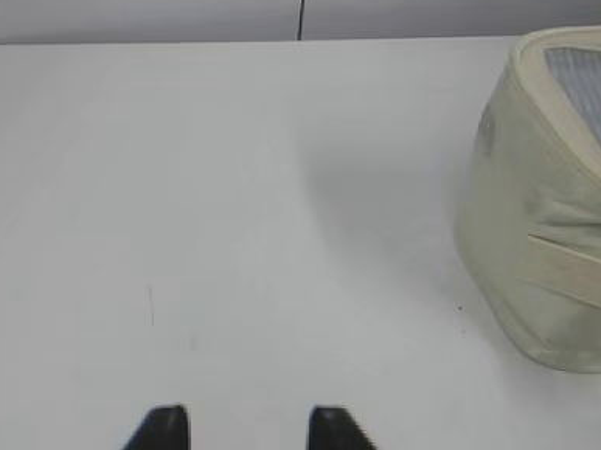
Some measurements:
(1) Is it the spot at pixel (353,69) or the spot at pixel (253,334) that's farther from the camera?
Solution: The spot at pixel (353,69), I'd say.
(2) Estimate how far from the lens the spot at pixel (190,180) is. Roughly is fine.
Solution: Somewhere near 56cm.
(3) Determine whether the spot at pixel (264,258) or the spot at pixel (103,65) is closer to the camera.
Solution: It looks like the spot at pixel (264,258) is nearer.
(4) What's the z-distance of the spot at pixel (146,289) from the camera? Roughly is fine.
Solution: 48cm.
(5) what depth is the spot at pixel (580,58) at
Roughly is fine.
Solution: Approximately 45cm.
